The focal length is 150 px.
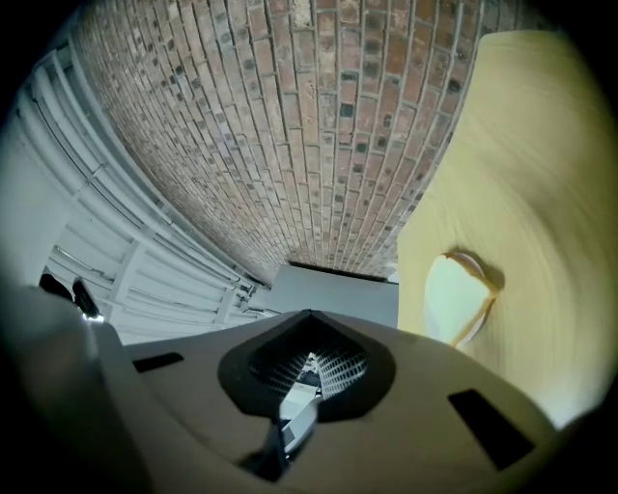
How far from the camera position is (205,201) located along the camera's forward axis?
3.151ft

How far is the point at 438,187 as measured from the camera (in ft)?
0.875

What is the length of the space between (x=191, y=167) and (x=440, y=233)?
1159mm

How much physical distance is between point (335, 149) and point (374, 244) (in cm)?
70.1

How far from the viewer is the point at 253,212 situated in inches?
37.99

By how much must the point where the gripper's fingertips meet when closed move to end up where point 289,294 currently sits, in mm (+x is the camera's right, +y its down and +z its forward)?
(-202, 458, 1315)

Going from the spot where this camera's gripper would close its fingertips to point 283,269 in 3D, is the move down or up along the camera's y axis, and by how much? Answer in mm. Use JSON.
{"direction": "down", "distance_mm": 227}

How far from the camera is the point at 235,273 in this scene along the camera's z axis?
230.9cm

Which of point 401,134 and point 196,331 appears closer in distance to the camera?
point 401,134

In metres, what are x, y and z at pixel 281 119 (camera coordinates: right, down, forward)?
(-0.099, -0.437, 0.411)

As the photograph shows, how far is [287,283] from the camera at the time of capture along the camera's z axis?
1491 millimetres

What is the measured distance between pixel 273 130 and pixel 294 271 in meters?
1.320

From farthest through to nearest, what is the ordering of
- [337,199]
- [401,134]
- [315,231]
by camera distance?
[315,231] → [337,199] → [401,134]

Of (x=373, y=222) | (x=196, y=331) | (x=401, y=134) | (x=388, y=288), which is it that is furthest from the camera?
(x=196, y=331)

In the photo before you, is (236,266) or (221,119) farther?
(236,266)

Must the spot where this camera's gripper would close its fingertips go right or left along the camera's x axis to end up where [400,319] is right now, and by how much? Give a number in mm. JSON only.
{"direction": "right", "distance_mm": 271}

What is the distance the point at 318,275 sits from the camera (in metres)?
1.518

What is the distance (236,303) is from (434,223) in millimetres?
3753

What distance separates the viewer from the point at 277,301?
138.7cm

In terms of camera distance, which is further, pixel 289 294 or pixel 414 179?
pixel 289 294

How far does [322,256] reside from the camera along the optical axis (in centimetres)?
134.0

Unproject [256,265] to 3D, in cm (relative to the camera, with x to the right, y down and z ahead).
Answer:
(-86.6, 34.9, 226.9)

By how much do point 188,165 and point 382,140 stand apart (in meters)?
1.008

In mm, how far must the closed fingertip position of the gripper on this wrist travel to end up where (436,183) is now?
411

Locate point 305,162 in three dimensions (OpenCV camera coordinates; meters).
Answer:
(-0.017, -0.337, 0.554)

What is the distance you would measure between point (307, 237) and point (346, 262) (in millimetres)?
491

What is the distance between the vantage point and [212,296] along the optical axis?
2.383 m
